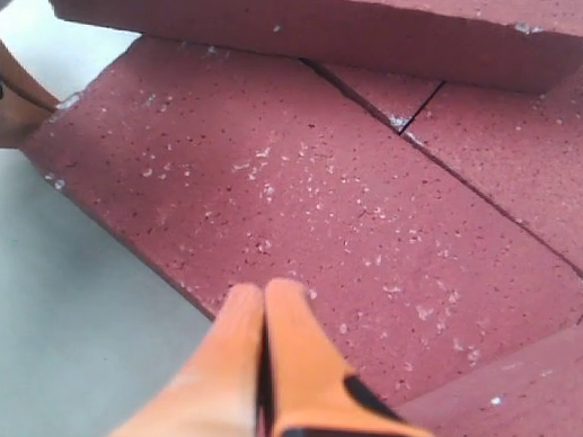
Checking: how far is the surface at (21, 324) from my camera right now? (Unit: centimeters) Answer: 26.2
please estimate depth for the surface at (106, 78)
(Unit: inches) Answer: 9.8
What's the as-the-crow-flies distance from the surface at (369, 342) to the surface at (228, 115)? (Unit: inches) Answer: 4.6
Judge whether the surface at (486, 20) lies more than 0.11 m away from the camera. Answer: Yes
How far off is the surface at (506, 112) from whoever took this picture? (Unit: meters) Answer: 0.274
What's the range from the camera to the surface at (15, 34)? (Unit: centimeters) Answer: 29.4
